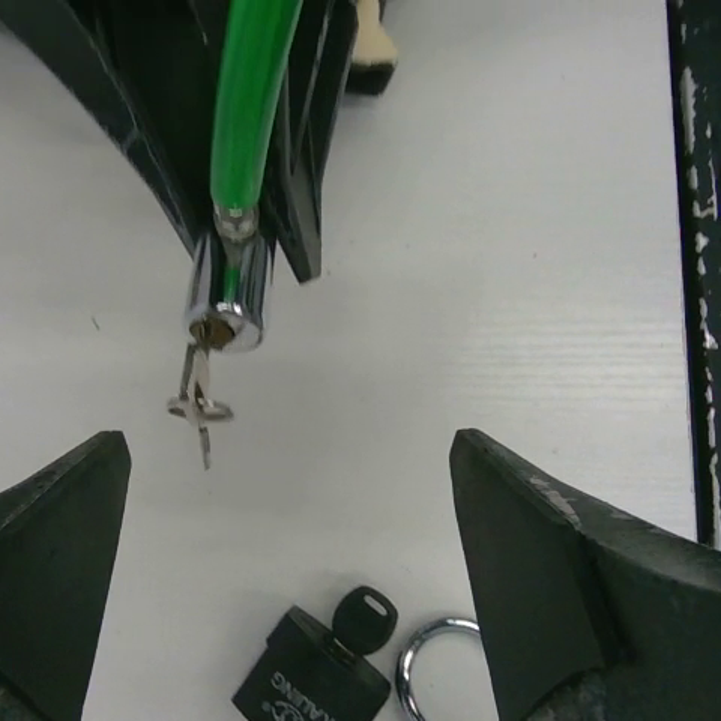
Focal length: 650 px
The estimated length of the chrome cylinder seen at (224, 316) is 2.7cm.
The estimated depth of the chrome cylinder seen at (224, 316) from the camera is 15.8cm.
In this image, the depth of the black padlock is roughly 27.7cm.
To fit around the chrome cylinder seen at (224, 316), the fingers should spread 1.9cm.
The estimated distance from the black padlock seen at (313, 682) to the chrome cylinder seen at (224, 316) is 19.2cm.
